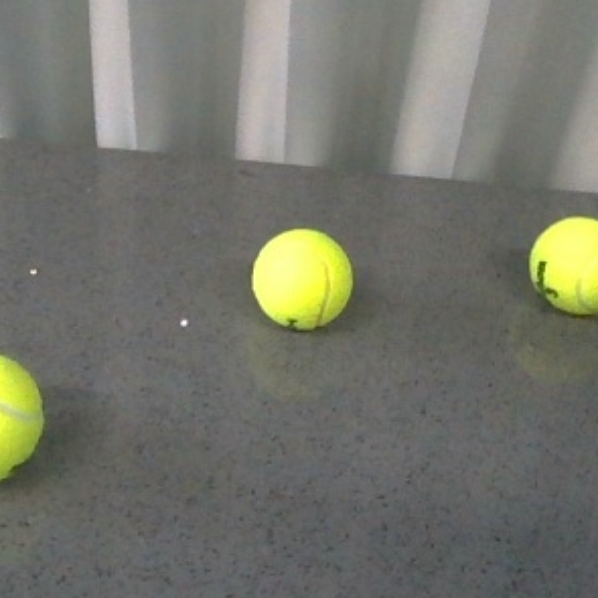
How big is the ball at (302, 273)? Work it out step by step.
Real span ≈ 6.6 cm
Edge pixels: (302, 230), (302, 329)
Apparent span = 329 - 230 = 99 px
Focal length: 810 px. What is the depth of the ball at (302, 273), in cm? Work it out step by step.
Distance = focal length × real span / apparent span = 810 × 6.6 / 99 = 54.0 cm
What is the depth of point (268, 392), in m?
0.50
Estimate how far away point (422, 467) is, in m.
0.46
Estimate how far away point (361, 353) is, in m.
0.54
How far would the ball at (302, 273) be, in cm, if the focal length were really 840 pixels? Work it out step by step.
Distance = focal length × real span / apparent span = 840 × 6.6 / 99 = 56.0 cm
